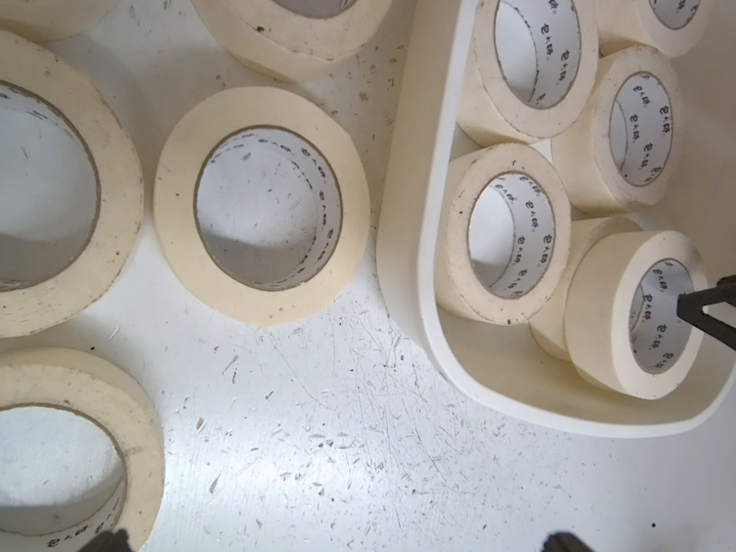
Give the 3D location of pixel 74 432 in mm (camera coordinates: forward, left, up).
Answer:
(211, 159, -79)

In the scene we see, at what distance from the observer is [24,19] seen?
0.594 ft

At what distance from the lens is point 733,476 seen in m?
0.551

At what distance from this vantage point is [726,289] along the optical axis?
30.6cm

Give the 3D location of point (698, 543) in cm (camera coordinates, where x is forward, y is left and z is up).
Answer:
(52.2, -39.9, -30.7)

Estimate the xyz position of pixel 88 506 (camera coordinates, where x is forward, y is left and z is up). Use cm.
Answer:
(21.4, 15.5, -12.0)

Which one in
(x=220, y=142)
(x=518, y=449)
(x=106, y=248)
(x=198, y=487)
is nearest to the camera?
(x=106, y=248)

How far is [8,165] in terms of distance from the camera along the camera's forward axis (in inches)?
7.71

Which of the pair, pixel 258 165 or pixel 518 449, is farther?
pixel 518 449

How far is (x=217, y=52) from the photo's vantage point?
0.241m

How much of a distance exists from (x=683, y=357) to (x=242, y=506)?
339 mm

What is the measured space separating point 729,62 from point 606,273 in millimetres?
246

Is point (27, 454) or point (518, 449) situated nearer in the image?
point (27, 454)

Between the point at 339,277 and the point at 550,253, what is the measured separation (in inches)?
6.47

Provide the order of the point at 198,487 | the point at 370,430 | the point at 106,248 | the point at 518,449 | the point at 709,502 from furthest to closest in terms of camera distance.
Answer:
1. the point at 709,502
2. the point at 518,449
3. the point at 370,430
4. the point at 198,487
5. the point at 106,248

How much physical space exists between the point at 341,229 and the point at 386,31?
5.34 inches

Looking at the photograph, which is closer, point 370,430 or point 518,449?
point 370,430

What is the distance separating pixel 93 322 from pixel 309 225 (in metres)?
0.133

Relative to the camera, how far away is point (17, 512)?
0.198 meters

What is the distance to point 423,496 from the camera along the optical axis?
32.2cm

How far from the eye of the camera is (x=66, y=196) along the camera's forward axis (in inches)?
8.16

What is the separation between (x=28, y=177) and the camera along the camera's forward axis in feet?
0.654

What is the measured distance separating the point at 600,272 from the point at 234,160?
0.254m
